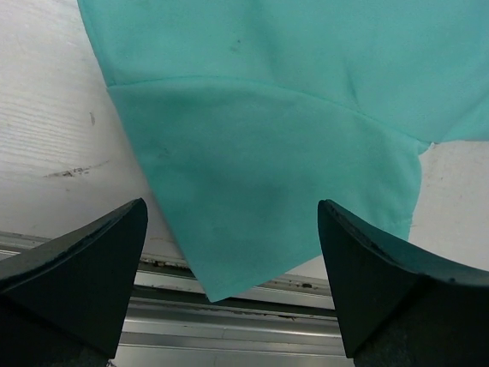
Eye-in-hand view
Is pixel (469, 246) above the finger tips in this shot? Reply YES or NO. NO
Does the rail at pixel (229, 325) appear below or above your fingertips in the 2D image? below
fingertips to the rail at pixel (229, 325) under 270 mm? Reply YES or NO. YES
